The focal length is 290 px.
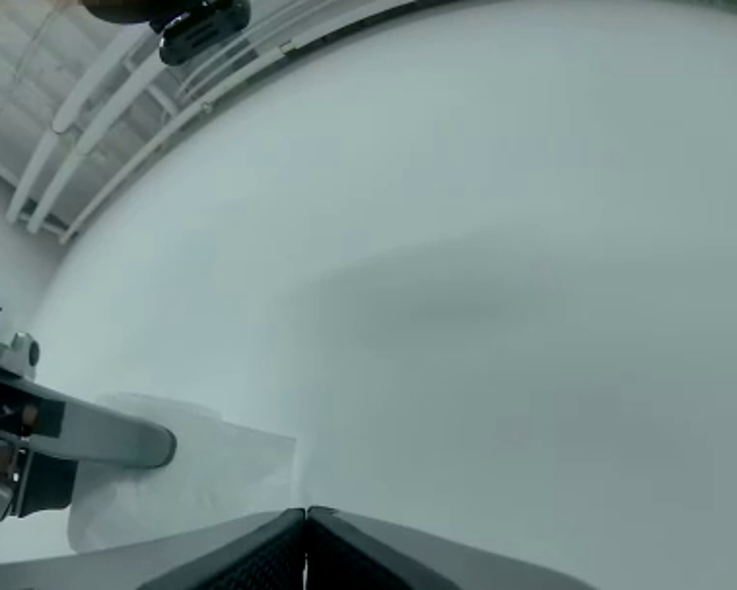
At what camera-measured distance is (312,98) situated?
0.629m

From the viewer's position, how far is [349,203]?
1.076 feet

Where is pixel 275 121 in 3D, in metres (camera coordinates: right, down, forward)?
(-0.199, -0.410, 0.633)

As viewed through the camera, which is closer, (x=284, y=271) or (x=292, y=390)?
(x=292, y=390)

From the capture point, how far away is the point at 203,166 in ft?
2.237

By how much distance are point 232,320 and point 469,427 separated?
0.810 ft

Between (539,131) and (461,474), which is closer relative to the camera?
(461,474)

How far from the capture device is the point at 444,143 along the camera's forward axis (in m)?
0.337

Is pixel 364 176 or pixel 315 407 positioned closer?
pixel 315 407

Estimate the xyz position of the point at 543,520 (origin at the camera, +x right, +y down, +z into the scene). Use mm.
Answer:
(99, 112, 120)

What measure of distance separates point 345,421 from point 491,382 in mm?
98

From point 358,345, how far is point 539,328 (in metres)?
0.125

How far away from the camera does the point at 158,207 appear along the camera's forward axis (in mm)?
669

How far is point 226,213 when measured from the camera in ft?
1.458

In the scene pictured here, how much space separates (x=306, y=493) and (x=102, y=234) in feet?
4.414

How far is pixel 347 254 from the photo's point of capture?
0.282 metres

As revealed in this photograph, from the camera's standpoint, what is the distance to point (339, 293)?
25.7cm
